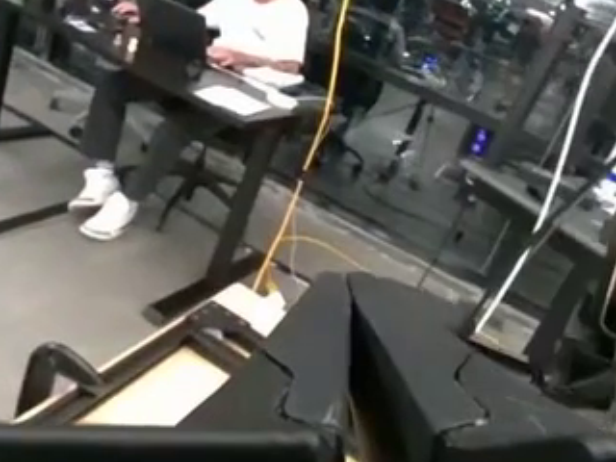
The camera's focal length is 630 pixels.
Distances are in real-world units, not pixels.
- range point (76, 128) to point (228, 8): 4.8ft
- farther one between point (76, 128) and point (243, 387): point (76, 128)
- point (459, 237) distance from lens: 11.5ft
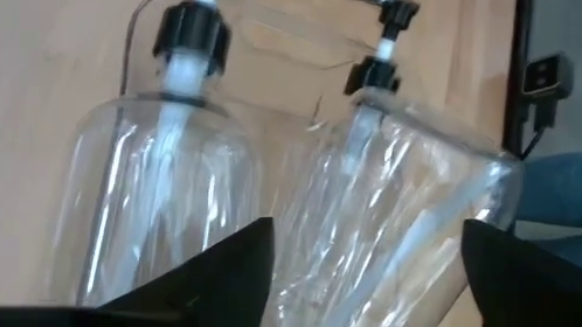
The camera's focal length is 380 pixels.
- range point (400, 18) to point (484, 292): 0.5ft
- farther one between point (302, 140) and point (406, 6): point (302, 140)
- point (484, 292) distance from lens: 0.3ft
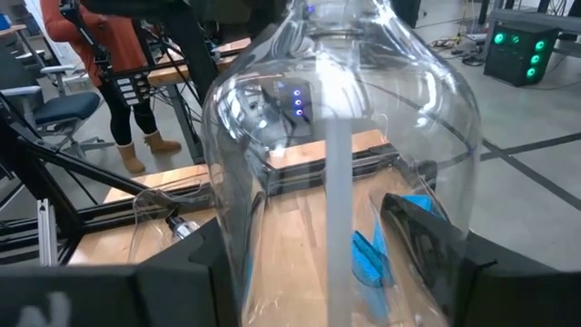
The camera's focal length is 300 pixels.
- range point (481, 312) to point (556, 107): 11.8ft
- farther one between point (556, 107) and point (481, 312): point (556, 107)
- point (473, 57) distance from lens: 12.1ft
